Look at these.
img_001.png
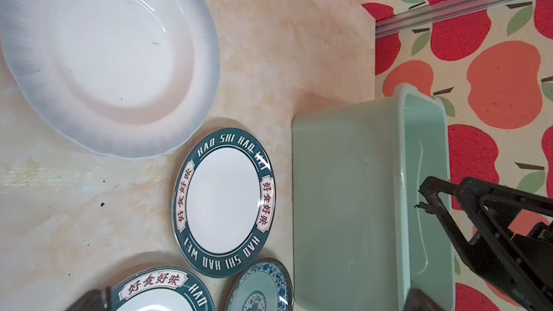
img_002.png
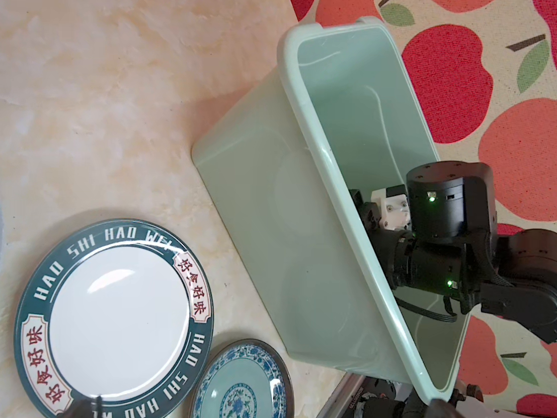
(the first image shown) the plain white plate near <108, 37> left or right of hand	Left.
